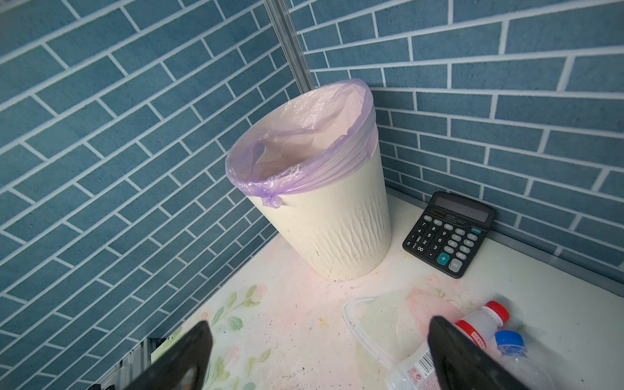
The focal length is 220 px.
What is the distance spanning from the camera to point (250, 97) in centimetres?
54.7

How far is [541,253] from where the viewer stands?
0.40 meters

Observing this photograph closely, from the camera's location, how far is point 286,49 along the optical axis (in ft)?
1.80

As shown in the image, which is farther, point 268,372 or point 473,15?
point 268,372

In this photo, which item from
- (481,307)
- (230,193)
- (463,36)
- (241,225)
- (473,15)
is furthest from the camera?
(241,225)

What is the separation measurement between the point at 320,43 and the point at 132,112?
0.41 meters

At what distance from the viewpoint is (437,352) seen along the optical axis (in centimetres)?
8.5

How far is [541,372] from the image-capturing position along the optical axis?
29.3 cm

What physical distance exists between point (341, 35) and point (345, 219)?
346 mm

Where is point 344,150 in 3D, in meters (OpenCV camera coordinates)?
(0.034, -0.063, 0.279)

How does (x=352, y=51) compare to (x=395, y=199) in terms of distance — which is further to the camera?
(x=395, y=199)

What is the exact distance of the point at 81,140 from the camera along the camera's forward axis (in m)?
0.40

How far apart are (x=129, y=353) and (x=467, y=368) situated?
0.82m

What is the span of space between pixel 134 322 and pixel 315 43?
0.79 m

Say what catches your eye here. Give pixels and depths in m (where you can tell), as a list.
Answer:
- flat clear plastic lid (381, 321)
- black calculator (448, 232): 0.442 m

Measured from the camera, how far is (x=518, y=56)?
262mm

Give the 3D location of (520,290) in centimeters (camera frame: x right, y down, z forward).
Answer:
(33.2, 13.1, 35.9)

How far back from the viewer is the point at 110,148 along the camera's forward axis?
42.3cm
